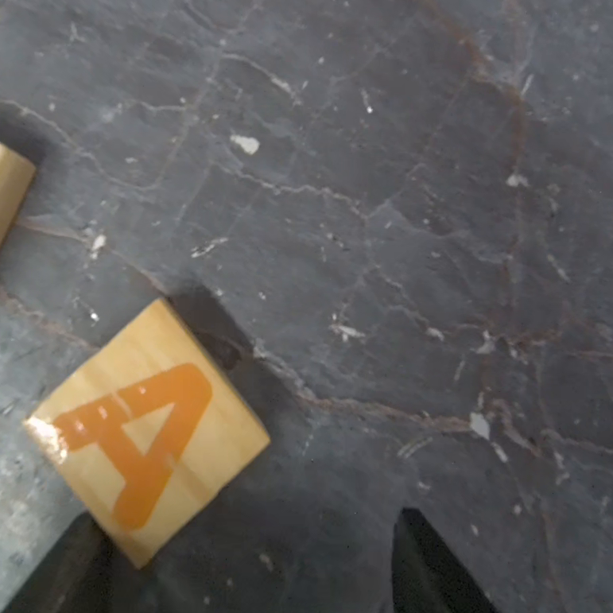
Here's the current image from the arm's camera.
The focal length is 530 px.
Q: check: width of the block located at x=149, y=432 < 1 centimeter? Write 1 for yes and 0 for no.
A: 0
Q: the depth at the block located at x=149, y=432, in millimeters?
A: 89 millimeters.
